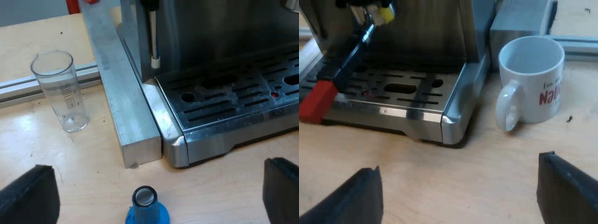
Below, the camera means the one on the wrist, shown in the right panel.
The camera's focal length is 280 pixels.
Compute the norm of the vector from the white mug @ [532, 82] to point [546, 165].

26.6cm

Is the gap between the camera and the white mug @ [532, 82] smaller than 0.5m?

yes

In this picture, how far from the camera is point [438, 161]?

40.3cm

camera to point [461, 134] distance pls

39.3cm

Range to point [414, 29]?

44.0cm

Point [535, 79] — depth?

34.8cm

